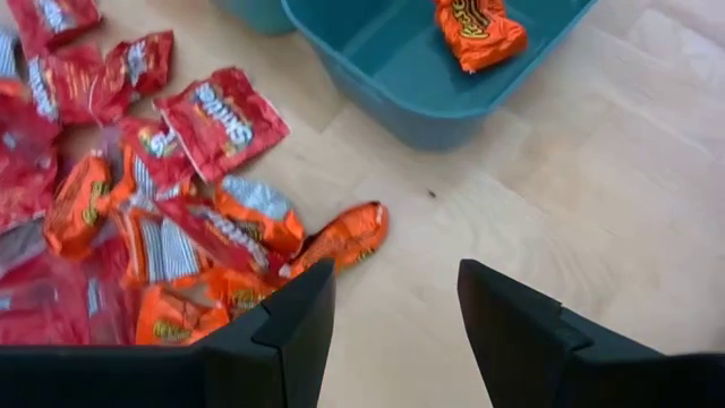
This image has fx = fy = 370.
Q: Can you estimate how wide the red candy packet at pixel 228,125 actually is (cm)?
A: 6.6 cm
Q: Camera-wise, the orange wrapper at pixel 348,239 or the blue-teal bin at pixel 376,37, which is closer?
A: the orange wrapper
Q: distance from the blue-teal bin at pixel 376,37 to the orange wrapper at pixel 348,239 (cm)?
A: 15.9 cm
